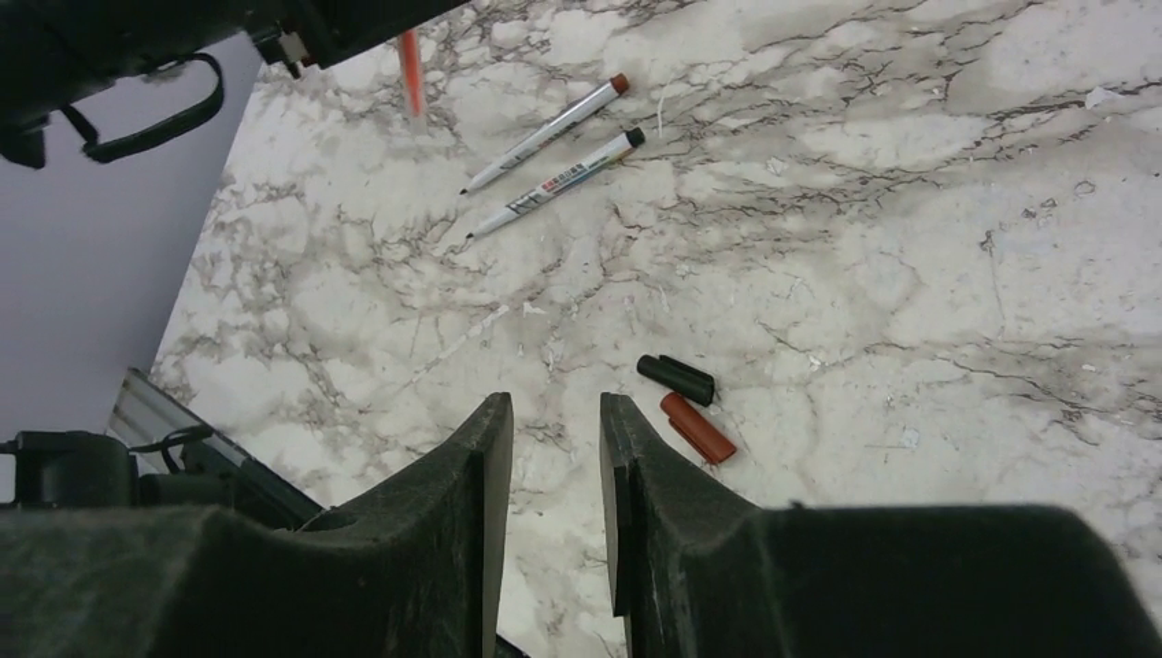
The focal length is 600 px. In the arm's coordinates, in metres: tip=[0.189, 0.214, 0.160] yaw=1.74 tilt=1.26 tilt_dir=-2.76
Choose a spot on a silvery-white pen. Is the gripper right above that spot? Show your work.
Silvery-white pen: pixel (611, 89)
Spot straight below the gripper: (750, 459)
Error right in the picture ≈ -0.056 m
Error up in the picture ≈ 0.219 m
Picture right, in the arm's axes = (cos(yaw), sin(yaw)) = (cos(1.74), sin(1.74)) = (-0.168, 0.986)
Picture up, in the arm's axes = (-sin(yaw), cos(yaw)) = (-0.986, -0.168)
Move = error right × picture right + error up × picture up = -0.056 × (-0.168, 0.986) + 0.219 × (-0.986, -0.168) = (-0.207, -0.092) m
Target = tip + move = (0.189, 0.214) + (-0.207, -0.092) = (-0.018, 0.122) m
Distance to move = √((-0.207)² + (-0.092)²) = 0.227 m
Lined up (within 0.02 m)? 0.227 ≥ 0.02, so no
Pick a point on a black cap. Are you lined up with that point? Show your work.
Black cap: pixel (668, 370)
Spot straight below the gripper: (750, 459)
Error right in the picture ≈ -0.033 m
Error up in the picture ≈ 0.044 m
Picture right, in the arm's axes = (cos(yaw), sin(yaw)) = (cos(1.74), sin(1.74)) = (-0.168, 0.986)
Picture up, in the arm's axes = (-sin(yaw), cos(yaw)) = (-0.986, -0.168)
Move = error right × picture right + error up × picture up = -0.033 × (-0.168, 0.986) + 0.044 × (-0.986, -0.168) = (-0.038, -0.040) m
Target = tip + move = (0.189, 0.214) + (-0.038, -0.040) = (0.151, 0.174) m
Distance to move = √((-0.038)² + (-0.040)²) = 0.055 m
Lined up (within 0.02 m)? 0.055 ≥ 0.02, so no
